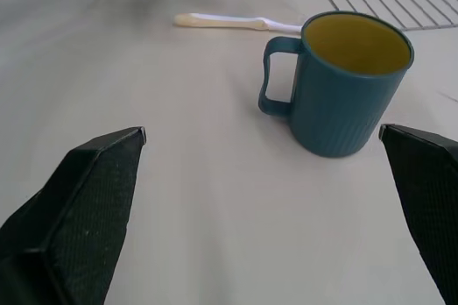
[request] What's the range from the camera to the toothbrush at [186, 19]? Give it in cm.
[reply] 41.1 cm.
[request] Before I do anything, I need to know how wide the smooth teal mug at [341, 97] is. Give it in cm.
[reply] I'd say 10.1 cm.
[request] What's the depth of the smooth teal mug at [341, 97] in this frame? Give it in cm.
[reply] Looks like 24.3 cm.
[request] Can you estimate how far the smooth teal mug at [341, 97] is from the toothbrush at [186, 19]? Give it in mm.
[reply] The distance is about 239 mm.
